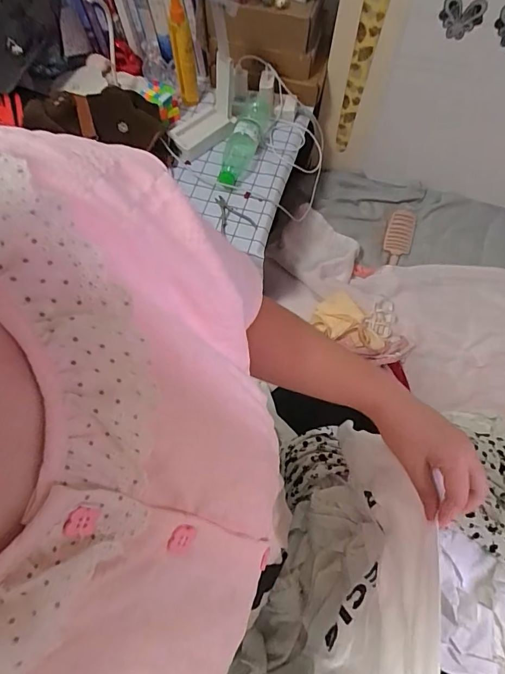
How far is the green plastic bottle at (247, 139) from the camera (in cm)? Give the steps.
Opposite edges: (266, 96), (222, 185)
Real size ≈ 21.5 cm
Size in the image = √((266 - 222)² + (185 - 96)²) = 99 px
Focal length ≈ 410 px
Depth = focal length × real size / size in the image = 410 × 21.5 / 99 = 89.0 cm
